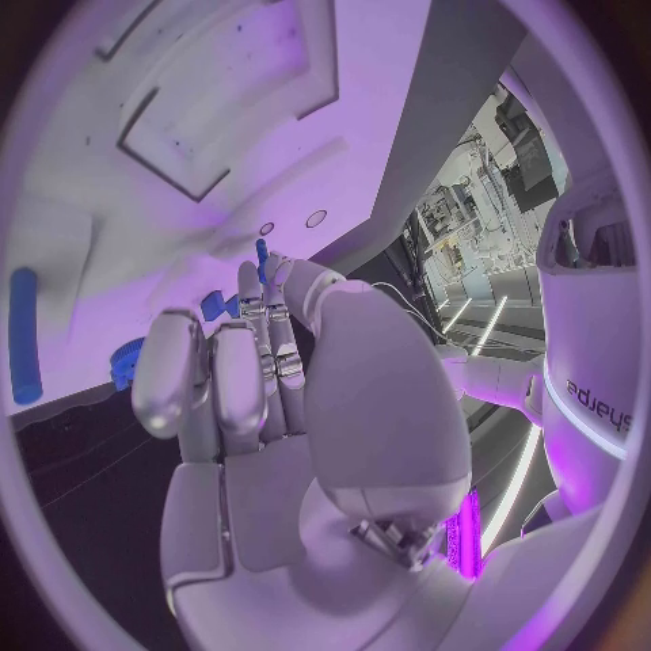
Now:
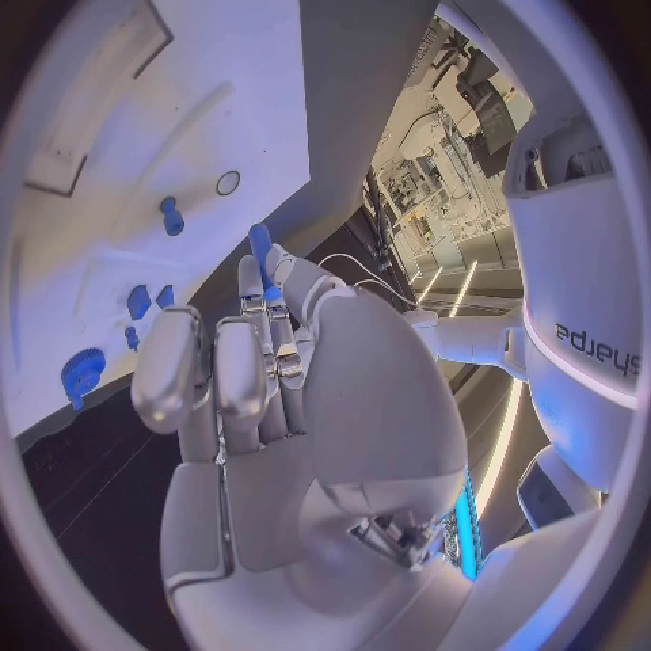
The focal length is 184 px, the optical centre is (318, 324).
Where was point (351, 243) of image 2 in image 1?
[389, 271]
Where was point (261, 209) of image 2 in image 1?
[328, 239]
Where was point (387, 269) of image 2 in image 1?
[420, 298]
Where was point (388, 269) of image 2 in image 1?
[421, 299]
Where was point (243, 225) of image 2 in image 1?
[311, 250]
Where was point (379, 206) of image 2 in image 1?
[417, 235]
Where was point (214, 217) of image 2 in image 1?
[294, 243]
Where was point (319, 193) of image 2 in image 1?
[373, 226]
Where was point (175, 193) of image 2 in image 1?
[275, 220]
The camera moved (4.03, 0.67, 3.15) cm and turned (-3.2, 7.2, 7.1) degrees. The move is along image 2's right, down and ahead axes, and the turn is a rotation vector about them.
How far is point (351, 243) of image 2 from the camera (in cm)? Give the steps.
In image 1: (389, 271)
Lens distortion: too large to triangulate
Depth by eye ≈ 66.0 cm
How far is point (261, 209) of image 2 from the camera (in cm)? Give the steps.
In image 1: (328, 239)
Lens distortion: too large to triangulate
Depth by eye ≈ 19.9 cm
